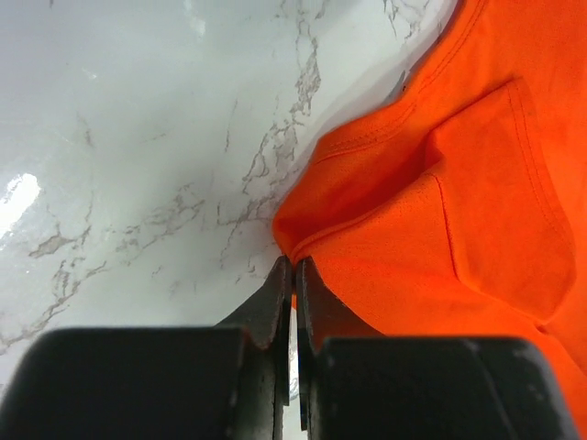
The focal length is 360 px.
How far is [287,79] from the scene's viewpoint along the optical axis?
15.6 cm

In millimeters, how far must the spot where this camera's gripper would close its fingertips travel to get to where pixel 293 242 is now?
17

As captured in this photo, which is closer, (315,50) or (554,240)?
(315,50)

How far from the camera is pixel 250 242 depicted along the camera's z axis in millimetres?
155

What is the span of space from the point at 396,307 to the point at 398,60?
0.131m

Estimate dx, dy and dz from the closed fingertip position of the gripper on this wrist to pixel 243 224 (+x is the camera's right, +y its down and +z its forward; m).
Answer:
(-0.022, -0.017, 0.004)

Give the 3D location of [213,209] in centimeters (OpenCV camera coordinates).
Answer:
(-3.5, -0.5, 14.7)

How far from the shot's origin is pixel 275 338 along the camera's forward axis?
7.0 cm

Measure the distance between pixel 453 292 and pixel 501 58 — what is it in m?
0.148

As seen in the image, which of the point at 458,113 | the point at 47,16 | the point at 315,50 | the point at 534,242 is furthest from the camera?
the point at 534,242

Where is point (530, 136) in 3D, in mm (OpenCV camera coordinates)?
(156, -57, 239)

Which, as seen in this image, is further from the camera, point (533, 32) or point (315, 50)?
point (533, 32)

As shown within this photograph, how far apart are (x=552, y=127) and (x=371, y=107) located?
0.164m

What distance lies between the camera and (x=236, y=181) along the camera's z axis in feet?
0.493

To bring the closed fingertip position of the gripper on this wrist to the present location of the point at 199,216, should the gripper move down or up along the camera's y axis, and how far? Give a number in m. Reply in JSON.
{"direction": "up", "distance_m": 0.020}

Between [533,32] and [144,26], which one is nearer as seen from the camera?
[144,26]

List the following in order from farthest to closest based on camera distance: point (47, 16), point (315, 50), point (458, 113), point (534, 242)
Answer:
1. point (534, 242)
2. point (458, 113)
3. point (315, 50)
4. point (47, 16)

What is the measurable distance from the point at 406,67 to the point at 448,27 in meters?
0.040

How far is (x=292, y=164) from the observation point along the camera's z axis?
0.161 meters

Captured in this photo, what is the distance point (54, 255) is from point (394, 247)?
15.1 centimetres

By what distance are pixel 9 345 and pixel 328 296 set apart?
0.356ft

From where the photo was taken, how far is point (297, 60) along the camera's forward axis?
0.158 metres

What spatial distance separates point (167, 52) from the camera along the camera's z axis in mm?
133

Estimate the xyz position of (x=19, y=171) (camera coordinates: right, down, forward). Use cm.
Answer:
(-9.1, -1.6, 11.6)

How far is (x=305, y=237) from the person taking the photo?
0.167 meters

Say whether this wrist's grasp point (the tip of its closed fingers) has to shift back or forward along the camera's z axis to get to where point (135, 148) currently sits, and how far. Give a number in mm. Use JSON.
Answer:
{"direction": "back", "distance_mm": 18}

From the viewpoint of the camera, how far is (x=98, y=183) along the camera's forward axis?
0.415 ft
